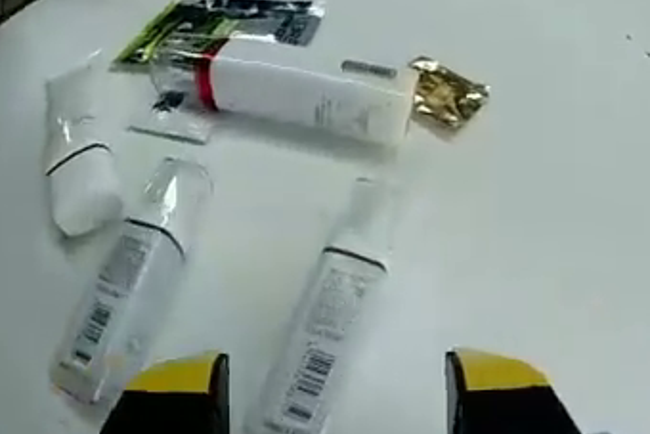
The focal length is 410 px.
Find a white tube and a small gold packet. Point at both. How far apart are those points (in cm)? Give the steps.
White tube: pixel (287, 425), depth ≈ 11.6 cm
Small gold packet: pixel (448, 100), depth ≈ 26.4 cm
Gap in the image plane ≈ 16.3 cm
Depth gap = 26.4 - 11.6 = 14.8 cm
Distance = sqrt(gap in the image plane^2 + depth gap^2) = sqrt(16.3^2 + 14.8^2) = 22.0 cm
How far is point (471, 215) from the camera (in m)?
0.208
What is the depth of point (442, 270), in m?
0.187
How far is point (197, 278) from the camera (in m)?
0.181
